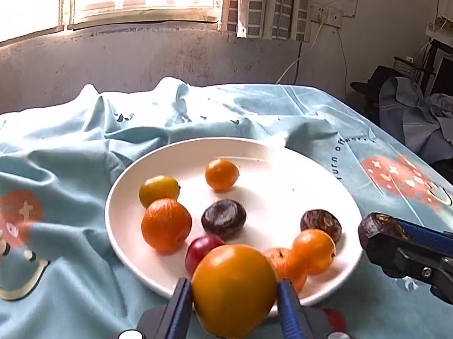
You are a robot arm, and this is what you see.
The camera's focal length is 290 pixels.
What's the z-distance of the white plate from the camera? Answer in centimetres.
35.5
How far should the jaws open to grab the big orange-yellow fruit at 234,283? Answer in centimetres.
3.5
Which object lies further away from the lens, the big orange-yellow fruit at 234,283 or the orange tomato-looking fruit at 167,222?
orange tomato-looking fruit
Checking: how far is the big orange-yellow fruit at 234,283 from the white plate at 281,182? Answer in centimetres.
26.1
